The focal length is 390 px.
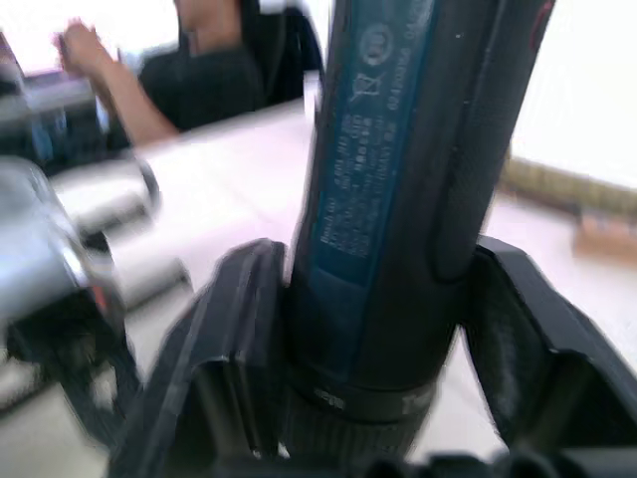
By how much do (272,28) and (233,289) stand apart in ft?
3.032

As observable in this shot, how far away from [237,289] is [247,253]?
0.48 inches

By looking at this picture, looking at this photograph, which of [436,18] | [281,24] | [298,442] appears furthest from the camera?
[281,24]

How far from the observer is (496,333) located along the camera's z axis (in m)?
0.070

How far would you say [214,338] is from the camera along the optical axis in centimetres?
6.0

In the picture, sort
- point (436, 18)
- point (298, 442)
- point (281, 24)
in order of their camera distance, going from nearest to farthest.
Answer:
point (436, 18)
point (298, 442)
point (281, 24)

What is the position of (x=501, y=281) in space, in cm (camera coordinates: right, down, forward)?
(3.2, 0.8, 6.9)

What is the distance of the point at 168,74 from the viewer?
847 mm

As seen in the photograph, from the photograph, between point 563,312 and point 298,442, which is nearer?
point 563,312

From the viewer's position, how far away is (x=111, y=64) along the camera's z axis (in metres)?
0.771

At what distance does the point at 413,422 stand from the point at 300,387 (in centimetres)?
2.5

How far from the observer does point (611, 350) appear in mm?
59

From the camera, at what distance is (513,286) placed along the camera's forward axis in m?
0.067

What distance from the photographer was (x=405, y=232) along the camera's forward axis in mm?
63

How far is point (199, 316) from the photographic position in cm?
6.3

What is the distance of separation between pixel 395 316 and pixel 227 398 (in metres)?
0.031

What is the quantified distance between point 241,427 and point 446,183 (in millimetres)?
50

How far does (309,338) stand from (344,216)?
26 millimetres

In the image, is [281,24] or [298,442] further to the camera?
[281,24]

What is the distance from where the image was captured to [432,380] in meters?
0.080

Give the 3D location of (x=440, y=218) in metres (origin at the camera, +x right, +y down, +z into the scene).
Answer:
(0.019, -0.003, 0.063)

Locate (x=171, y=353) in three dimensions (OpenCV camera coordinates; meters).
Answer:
(-0.023, 0.018, 0.060)

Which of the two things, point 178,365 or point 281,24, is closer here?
point 178,365
